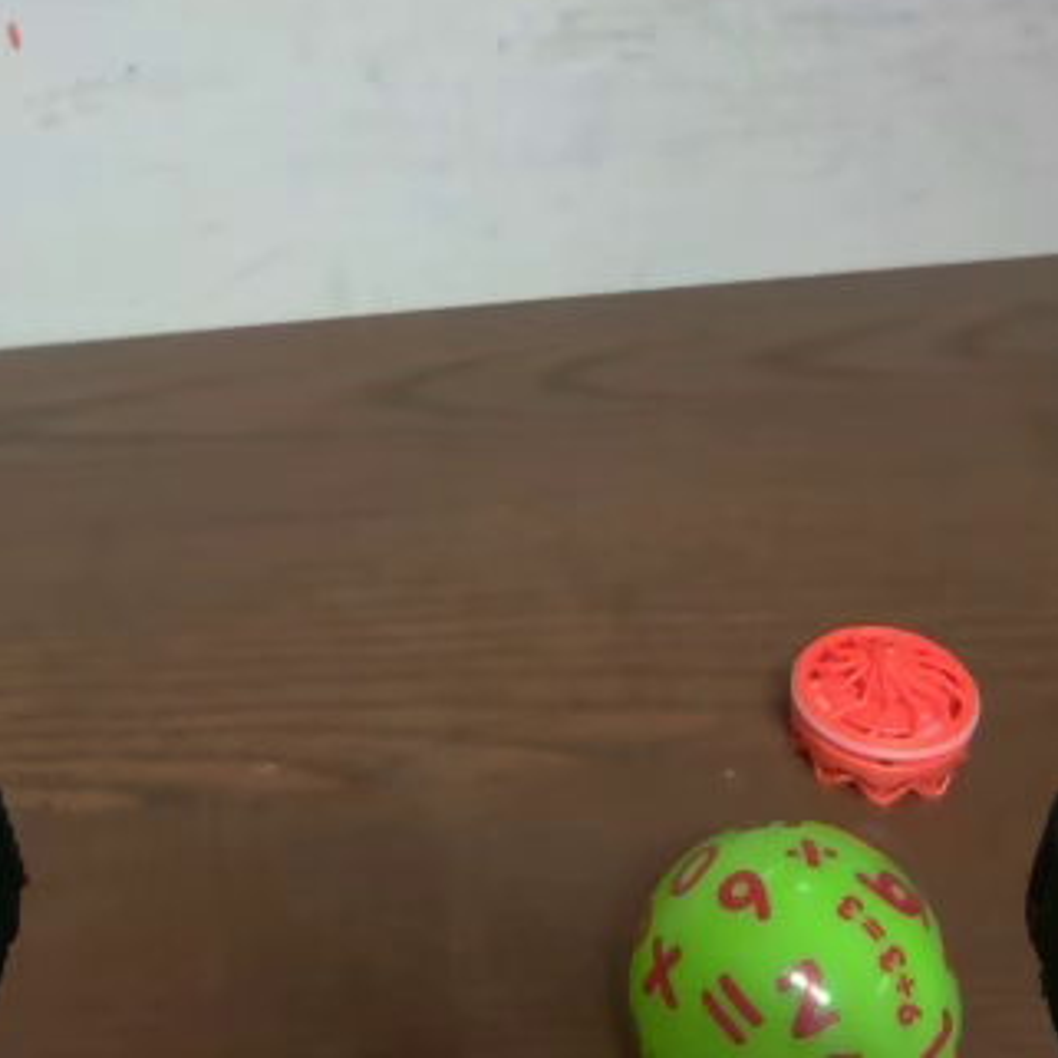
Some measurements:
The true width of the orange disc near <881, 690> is 2.0 inches.
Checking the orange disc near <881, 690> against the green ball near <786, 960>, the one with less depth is the green ball.
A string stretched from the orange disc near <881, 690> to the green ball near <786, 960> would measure 4.9 inches.
